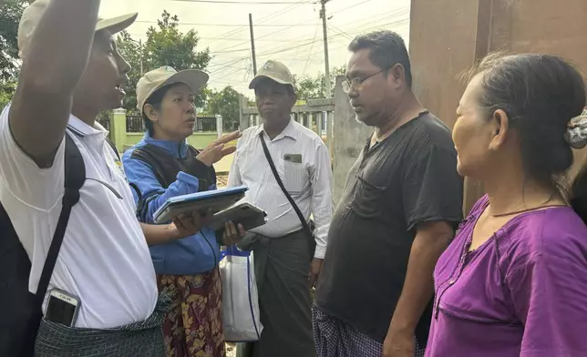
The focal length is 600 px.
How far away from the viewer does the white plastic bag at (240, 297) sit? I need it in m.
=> 1.98
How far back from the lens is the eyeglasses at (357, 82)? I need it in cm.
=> 166
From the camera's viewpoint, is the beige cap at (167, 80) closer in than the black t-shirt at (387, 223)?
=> No.
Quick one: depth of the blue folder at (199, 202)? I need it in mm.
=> 1575
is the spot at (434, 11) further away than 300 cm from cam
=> No.
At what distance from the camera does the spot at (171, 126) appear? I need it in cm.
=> 192
